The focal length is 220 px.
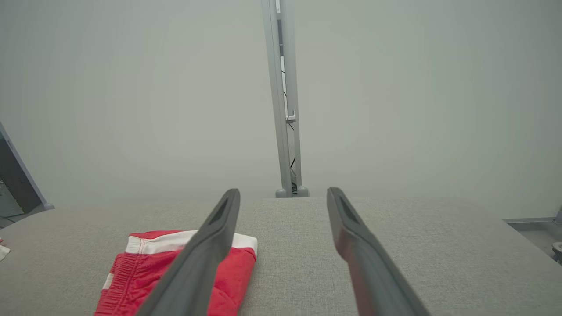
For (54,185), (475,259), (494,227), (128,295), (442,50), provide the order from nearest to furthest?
(128,295) → (475,259) → (494,227) → (442,50) → (54,185)

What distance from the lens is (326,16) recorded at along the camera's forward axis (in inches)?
21.96

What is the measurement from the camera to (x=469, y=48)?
0.55 meters

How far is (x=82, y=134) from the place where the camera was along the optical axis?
2.411ft

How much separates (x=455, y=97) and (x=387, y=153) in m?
0.24

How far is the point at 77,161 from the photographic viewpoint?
77.8 centimetres

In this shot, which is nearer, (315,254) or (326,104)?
(315,254)

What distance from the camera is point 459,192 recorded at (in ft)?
2.40

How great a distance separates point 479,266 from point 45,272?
0.61m

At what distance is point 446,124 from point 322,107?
37.9cm

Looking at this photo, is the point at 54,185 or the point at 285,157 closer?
the point at 285,157

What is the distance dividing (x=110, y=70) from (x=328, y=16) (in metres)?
0.66

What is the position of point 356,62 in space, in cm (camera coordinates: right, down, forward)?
(20.9, -31.5, 59.7)

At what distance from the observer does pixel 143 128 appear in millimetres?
716

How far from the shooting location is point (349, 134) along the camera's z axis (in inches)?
26.99

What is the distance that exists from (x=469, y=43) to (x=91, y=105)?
3.719ft

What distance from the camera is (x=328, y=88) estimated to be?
63.4cm

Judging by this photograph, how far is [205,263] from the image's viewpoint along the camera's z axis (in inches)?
2.73

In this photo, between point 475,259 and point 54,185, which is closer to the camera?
point 475,259

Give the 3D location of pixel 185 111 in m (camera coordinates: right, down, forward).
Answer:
(-0.302, -0.203, 0.686)

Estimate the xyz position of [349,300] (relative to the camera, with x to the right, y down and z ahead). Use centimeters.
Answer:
(7.6, 13.8, 23.8)

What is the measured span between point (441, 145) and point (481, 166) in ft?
0.54

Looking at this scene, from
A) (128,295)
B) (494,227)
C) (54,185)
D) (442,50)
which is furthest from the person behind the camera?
(54,185)
